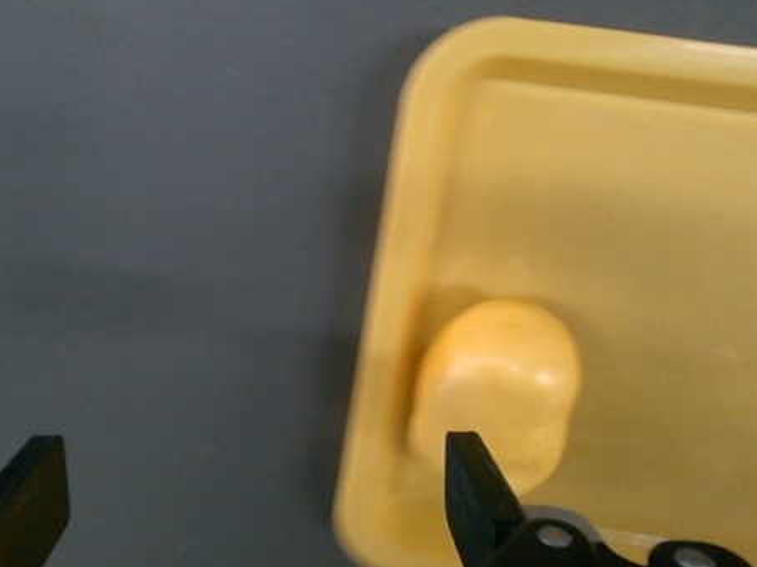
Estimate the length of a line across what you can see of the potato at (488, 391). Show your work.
Real span ≈ 6.3 cm
Endpoints: (417, 378), (574, 407)
Apparent span = √((574 - 417)² + (407 - 378)²) = 160 px
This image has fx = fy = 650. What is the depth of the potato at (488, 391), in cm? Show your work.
Depth = focal length × real span / apparent span = 650 × 6.3 / 160 = 25.6 cm
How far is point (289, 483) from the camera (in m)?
0.336
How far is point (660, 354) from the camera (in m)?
0.292
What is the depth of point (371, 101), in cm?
28.1
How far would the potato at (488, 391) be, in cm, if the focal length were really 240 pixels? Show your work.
Depth = focal length × real span / apparent span = 240 × 6.3 / 160 = 9.4 cm
